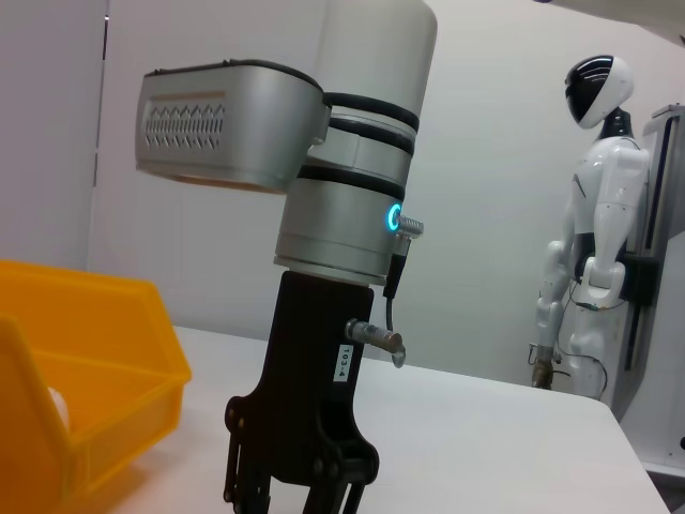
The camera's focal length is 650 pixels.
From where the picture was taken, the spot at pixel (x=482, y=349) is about 8 feet away.
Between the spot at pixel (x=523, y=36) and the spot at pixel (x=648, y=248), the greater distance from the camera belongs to the spot at pixel (x=523, y=36).
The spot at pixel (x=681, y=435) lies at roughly 6 feet from the camera.
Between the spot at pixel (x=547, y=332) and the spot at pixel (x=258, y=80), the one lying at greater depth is the spot at pixel (x=547, y=332).
